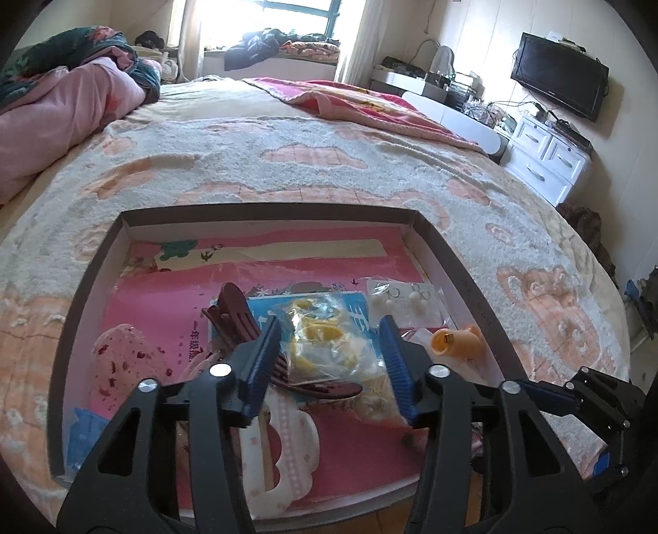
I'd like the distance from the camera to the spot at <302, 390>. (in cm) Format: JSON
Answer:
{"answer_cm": 12}
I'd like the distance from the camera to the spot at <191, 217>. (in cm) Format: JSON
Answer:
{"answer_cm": 20}
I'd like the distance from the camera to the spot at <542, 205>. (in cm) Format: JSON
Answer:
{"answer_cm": 61}
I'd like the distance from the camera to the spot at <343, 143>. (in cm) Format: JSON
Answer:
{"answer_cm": 46}
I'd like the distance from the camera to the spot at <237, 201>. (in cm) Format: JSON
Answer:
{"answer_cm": 27}
